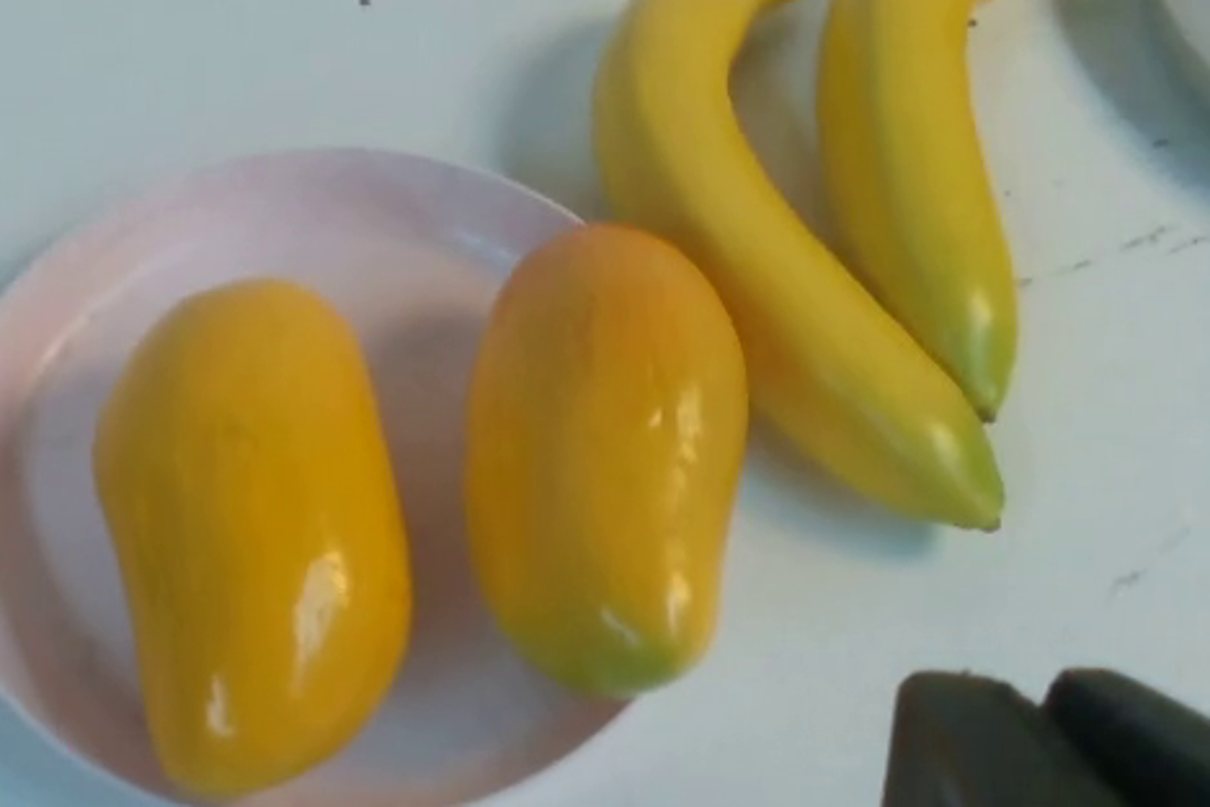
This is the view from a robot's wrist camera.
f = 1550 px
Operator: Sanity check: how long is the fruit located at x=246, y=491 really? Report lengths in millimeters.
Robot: close to 106 mm
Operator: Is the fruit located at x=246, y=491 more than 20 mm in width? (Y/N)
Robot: Y
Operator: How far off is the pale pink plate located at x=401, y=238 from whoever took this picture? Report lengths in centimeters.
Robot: Looks like 41.0 cm.
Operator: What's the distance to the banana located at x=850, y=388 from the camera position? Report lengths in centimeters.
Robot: Around 35.4 cm.
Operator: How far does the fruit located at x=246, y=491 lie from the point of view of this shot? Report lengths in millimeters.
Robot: 314 mm, roughly.
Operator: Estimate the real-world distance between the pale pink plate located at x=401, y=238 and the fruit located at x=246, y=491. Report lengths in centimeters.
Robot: Close to 12.0 cm.
